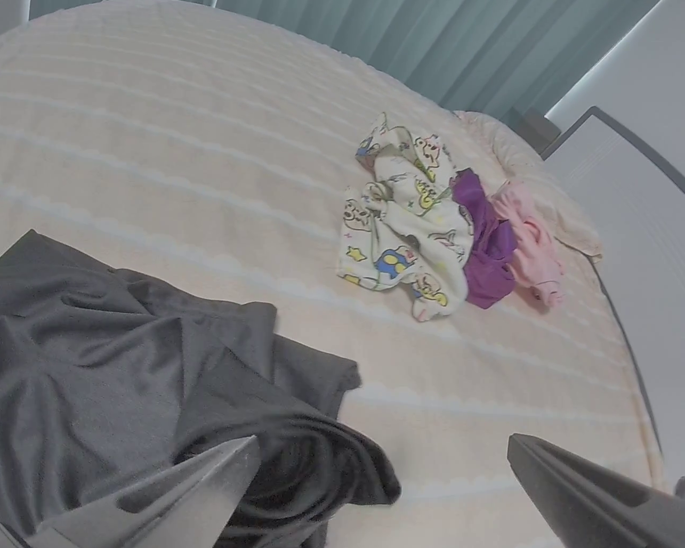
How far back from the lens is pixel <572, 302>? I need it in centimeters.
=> Roughly 51 cm.
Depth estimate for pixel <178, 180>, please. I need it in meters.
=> 0.26 m from the camera.
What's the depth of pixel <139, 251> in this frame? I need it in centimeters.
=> Somewhere near 20 cm.
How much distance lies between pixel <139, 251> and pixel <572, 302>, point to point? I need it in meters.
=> roughly 0.76 m
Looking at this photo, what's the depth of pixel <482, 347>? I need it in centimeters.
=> Estimated at 29 cm.
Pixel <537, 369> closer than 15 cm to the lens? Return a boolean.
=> false
